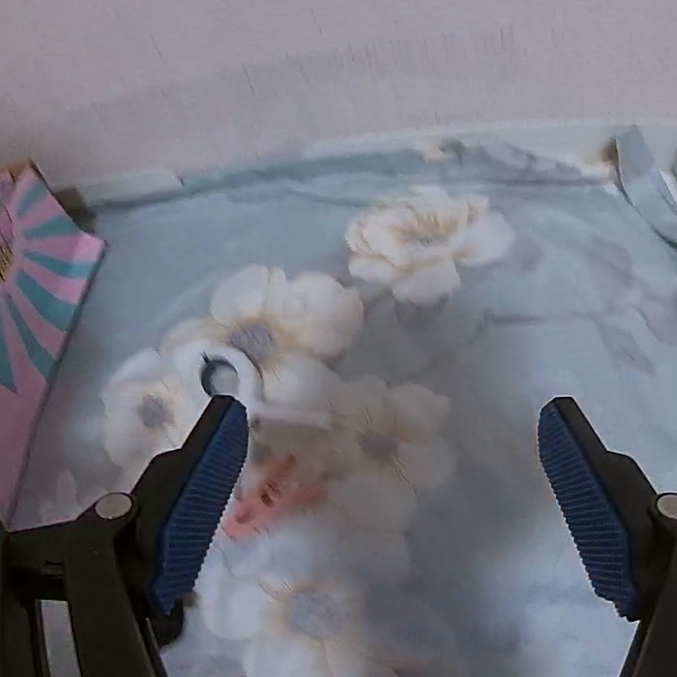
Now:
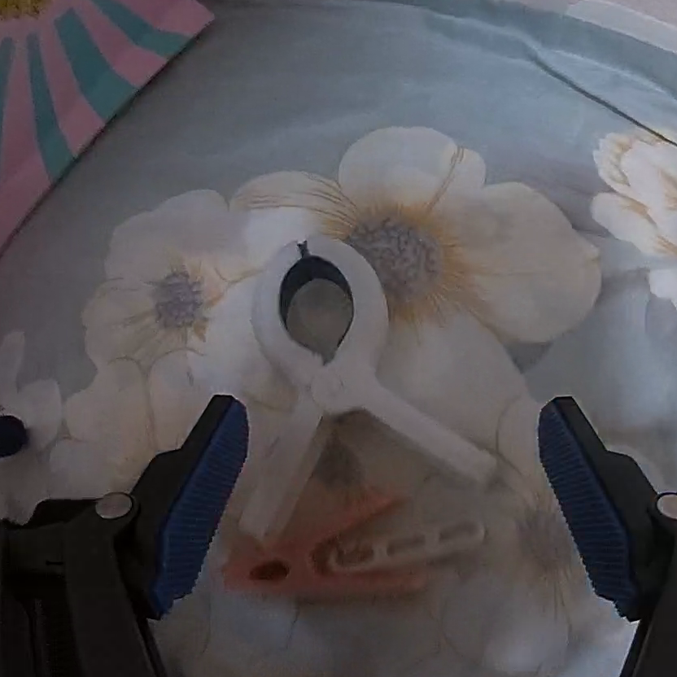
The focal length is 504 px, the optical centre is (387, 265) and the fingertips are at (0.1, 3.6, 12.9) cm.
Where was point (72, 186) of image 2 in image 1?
[64, 377]
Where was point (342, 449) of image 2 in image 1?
[257, 442]
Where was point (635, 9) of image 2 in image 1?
[339, 136]
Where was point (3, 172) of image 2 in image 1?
[17, 382]
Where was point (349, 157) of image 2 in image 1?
[214, 299]
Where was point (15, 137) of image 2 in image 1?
[17, 358]
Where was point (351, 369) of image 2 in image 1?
[249, 405]
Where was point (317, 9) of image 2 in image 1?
[165, 214]
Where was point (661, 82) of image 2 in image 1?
[373, 170]
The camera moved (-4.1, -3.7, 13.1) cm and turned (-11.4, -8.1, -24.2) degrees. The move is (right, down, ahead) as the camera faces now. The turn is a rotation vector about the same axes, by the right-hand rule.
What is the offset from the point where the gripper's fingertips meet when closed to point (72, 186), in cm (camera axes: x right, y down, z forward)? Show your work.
In image 1: (64, 377)
Lens distortion: too large to triangulate
Depth: about 19.9 cm
Right of the camera: about -14.6 cm
Down from the camera: about -3.7 cm
Offset = (right, down, depth) - fingertips = (-14.6, -3.7, 19.9) - (0.1, 3.6, 12.9) = (-14.7, -7.3, 7.0) cm
Between the fingers? no
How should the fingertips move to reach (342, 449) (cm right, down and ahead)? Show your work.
In image 1: (257, 442)
Lens distortion: large, but it mostly cancels out here
With the camera's turn undone = (257, 442) rotated by (11.4, 8.1, 24.2) degrees = (296, 285)
Disparity in y = 285 - 449 = -164 px
Pixels from centre = 285 - 265 = 20 px
Depth = (focal length * move down - pixels from centre * move ahead) / disparity = (504 * (-3.7) - 20 * 13.1) / (-164) = (-1864.8 - 262) / (-164) = -2126.8 / (-164) = 13.0 cm
Right of the camera: about -1.2 cm
Down from the camera: about 5.0 cm
Offset = (right, down, depth) - fingertips = (-1.2, 5.0, 13.0) - (0.1, 3.6, 12.9) = (-1.3, 1.4, 0.1) cm
Between the fingers? maybe
